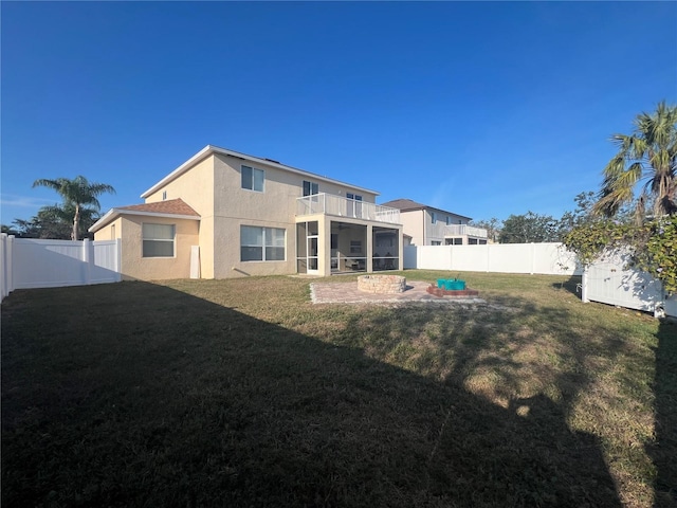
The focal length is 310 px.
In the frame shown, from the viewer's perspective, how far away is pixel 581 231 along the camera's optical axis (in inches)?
325

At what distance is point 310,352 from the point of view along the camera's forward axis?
4457 mm

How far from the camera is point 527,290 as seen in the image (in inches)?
453

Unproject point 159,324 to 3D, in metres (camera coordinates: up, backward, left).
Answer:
(-1.36, -5.92, 3.47)

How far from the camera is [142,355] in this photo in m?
4.25

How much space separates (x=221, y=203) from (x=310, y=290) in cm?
721

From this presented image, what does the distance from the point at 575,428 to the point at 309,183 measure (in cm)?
1798

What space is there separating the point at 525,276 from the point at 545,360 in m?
15.9

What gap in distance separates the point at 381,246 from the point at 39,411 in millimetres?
26267

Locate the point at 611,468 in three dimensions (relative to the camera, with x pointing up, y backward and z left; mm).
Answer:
(-1584, -2258, -2022)

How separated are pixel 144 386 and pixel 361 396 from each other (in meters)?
2.35

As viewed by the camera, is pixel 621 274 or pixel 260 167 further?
pixel 260 167

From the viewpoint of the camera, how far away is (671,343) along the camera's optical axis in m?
5.25

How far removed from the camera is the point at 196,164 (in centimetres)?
1575

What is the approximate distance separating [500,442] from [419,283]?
37.6ft

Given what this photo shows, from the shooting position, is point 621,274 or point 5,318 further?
point 621,274

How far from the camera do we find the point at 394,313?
23.2 ft

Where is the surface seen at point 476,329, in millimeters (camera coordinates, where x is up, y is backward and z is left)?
(-1462, -5902, -2668)

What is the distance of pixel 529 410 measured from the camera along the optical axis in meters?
3.06

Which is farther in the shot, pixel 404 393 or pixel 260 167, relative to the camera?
pixel 260 167

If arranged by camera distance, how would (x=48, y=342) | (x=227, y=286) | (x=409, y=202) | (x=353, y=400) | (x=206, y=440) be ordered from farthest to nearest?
(x=409, y=202)
(x=227, y=286)
(x=48, y=342)
(x=353, y=400)
(x=206, y=440)

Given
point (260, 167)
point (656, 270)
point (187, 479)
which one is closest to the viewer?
point (187, 479)

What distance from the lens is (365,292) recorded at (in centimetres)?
1034
